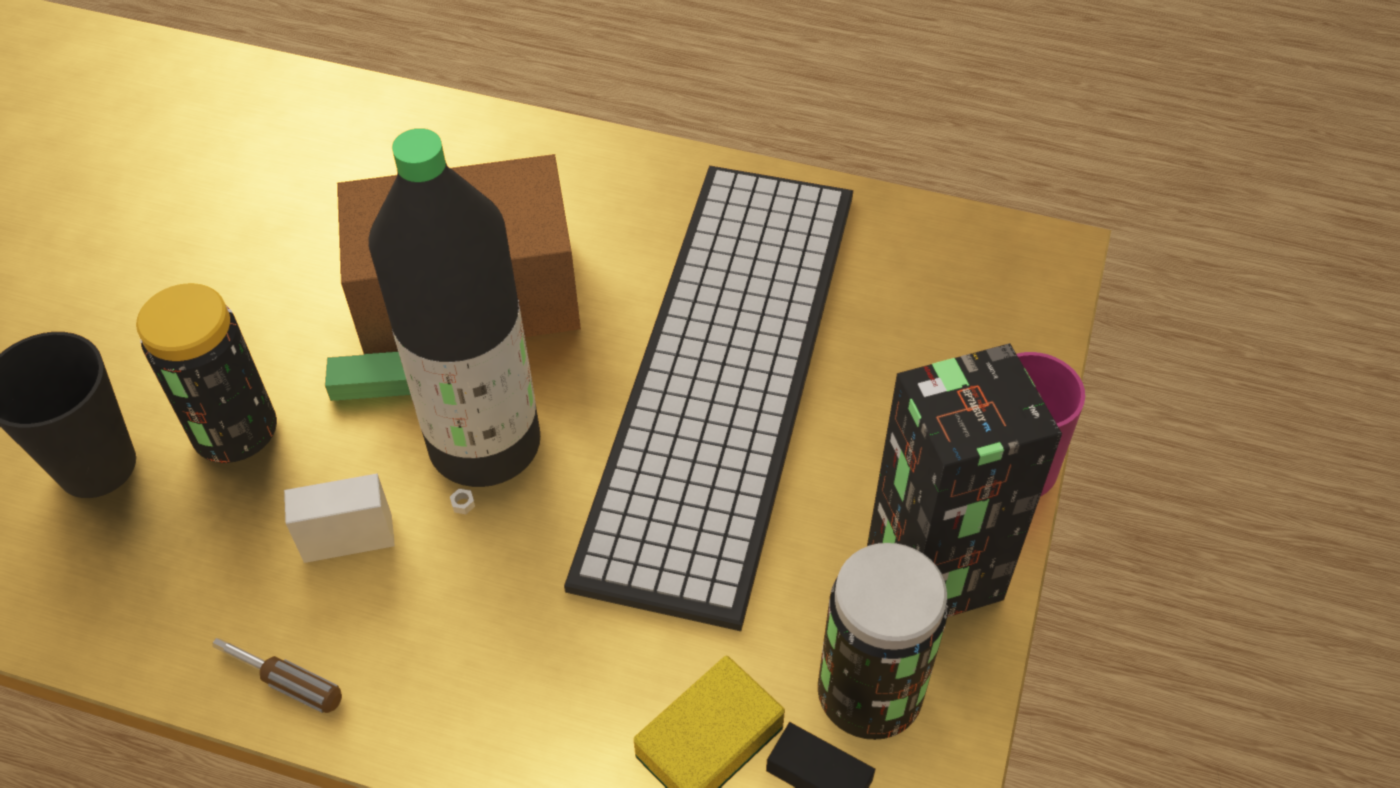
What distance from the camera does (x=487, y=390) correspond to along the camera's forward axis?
98.4cm

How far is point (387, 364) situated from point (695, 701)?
37.9 cm

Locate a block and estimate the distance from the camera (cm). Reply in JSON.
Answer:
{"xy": [815, 762], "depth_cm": 92.1}

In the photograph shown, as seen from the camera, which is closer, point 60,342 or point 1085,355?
point 60,342

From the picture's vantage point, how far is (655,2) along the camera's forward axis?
8.602 ft

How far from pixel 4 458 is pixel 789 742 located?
2.106 ft

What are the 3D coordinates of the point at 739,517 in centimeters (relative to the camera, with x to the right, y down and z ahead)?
(2.9, 9.0, 103.7)

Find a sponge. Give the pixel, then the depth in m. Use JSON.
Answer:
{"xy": [710, 729], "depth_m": 0.925}

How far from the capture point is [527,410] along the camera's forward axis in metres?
1.043

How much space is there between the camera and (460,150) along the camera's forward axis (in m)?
1.289

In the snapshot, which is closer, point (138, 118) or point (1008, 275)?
point (1008, 275)

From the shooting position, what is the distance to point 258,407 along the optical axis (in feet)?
3.487

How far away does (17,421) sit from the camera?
1.032 m

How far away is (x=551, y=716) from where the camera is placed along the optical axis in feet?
3.164

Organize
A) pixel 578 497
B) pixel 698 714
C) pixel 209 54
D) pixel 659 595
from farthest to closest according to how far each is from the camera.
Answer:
pixel 209 54 > pixel 578 497 > pixel 659 595 > pixel 698 714

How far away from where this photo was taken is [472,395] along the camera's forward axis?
3.221 ft

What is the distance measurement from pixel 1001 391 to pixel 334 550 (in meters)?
0.493

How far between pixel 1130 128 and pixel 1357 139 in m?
0.379

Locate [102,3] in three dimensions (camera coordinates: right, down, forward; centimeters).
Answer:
(-110.8, -72.4, 263.1)
